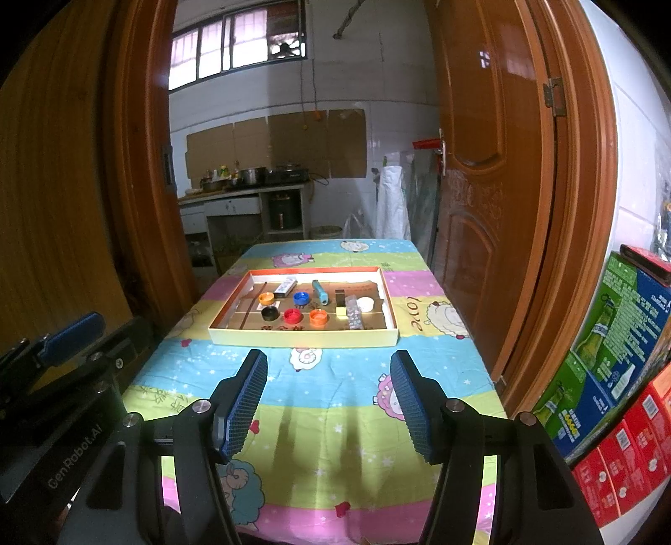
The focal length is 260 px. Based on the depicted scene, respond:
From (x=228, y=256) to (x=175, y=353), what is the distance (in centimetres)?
187.4

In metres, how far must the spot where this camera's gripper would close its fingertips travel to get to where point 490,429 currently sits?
0.083

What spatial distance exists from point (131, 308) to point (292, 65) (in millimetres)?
2474

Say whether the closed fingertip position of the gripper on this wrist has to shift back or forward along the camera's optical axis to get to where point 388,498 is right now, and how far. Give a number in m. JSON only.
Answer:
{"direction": "forward", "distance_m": 0.050}

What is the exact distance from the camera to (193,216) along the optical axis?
190.7 cm

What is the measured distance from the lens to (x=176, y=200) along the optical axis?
1.467ft

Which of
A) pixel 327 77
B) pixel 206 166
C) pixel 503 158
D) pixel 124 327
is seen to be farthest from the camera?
pixel 206 166

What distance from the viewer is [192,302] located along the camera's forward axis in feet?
1.683

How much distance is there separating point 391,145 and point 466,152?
57.08 inches

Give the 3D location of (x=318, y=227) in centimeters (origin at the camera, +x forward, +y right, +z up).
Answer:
(236.8, -11.0, 55.5)

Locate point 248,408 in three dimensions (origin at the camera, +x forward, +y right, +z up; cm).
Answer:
(9.1, -3.3, -4.8)

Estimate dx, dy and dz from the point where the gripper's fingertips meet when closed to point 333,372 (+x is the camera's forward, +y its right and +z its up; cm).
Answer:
(21.0, 0.3, -7.9)

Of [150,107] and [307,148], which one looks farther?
[307,148]

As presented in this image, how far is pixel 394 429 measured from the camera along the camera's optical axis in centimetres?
25.2

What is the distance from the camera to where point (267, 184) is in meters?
1.833

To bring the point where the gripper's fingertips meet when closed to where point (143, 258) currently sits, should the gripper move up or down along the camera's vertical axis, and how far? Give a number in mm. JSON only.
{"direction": "up", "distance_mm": 89}

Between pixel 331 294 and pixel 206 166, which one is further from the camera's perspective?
pixel 206 166

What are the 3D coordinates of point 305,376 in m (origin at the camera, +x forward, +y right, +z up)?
(0.333, -0.034, -0.120)

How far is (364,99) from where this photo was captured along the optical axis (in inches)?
73.06

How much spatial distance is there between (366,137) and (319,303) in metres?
2.092

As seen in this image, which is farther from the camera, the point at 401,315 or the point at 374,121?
the point at 374,121

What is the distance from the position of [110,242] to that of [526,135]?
0.917m

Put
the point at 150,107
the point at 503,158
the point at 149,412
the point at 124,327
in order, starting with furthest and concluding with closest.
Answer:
the point at 503,158 > the point at 150,107 > the point at 149,412 > the point at 124,327

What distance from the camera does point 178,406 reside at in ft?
0.901

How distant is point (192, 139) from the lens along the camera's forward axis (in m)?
2.041

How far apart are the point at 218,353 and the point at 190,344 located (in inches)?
2.52

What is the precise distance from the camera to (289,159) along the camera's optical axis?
2143 mm
